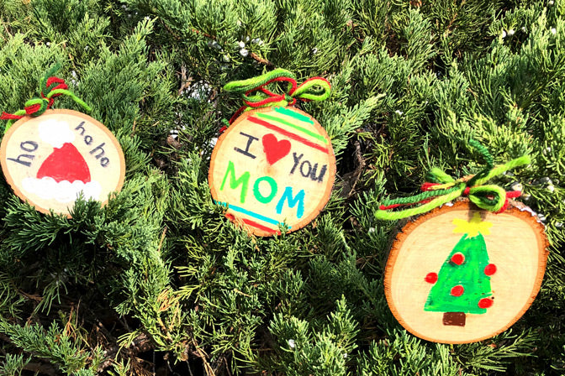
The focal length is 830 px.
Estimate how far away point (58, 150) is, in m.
0.521
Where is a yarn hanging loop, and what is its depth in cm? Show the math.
Pixel: (456, 190)
Edge pixels: (375, 213), (530, 161)
Span in pixels = sqrt((530 - 375)**2 + (213 - 161)**2) = 163 px
Actual span ~ 8.6 cm
Depth = focal length * actual span / span in pixels = 830 * 8.6 / 163 = 43.8 cm
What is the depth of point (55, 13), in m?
0.671
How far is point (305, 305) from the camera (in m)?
0.507
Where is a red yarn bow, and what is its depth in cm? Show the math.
Pixel: (272, 99)
Edge pixels: (224, 90), (330, 85)
Span in pixels = sqrt((330 - 224)**2 + (90 - 85)**2) = 106 px
Actual span ~ 6.8 cm
Depth = focal length * actual span / span in pixels = 830 * 6.8 / 106 = 53.2 cm
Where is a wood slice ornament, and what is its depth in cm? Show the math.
Pixel: (464, 256)
Edge pixels: (437, 342), (493, 159)
Span in pixels = sqrt((493 - 437)**2 + (342 - 159)**2) = 191 px
Actual span ~ 10.4 cm
Depth = focal length * actual span / span in pixels = 830 * 10.4 / 191 = 45.2 cm
